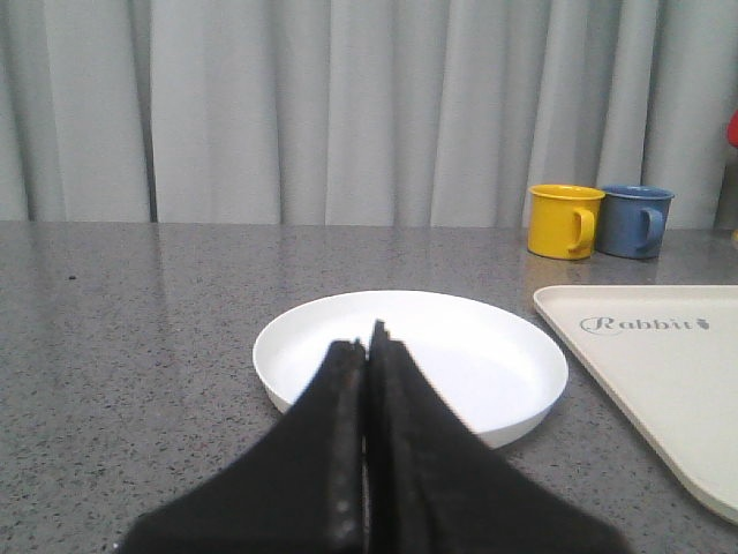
A straight line from the surface at 151,90 to the surface at 188,468 would be 524 mm long.
A straight line from the surface at 328,201 to the surface at 132,382 would be 407 mm long.
A straight line from the surface at 391,28 to the surface at 642,165 would be 369 mm long.
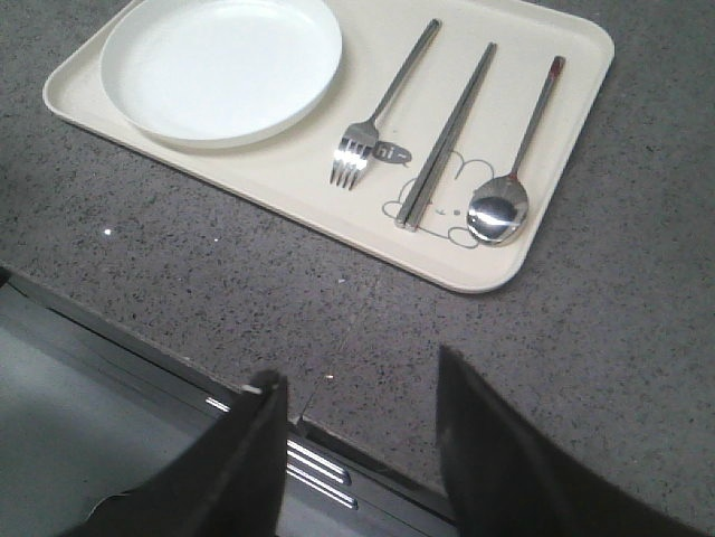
A straight line from the surface at 296,441 to the surface at 435,355 would be 94 mm long.
A straight line from the surface at 32,84 to the surface at 356,307 would be 323 mm long.
A straight line from the surface at 334,54 to the surface at 669,125 would be 248 mm long.
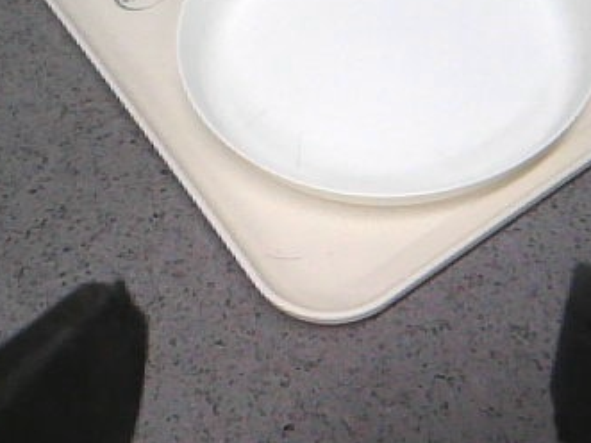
A straight line from the surface at 484,224 to the surface at 163,154 would be 130 mm long.
A straight line from the surface at 429,438 to the surface at 238,286 would be 89 mm long.
A straight line from the surface at 524,318 to the surface at 256,292 would be 98 mm long.
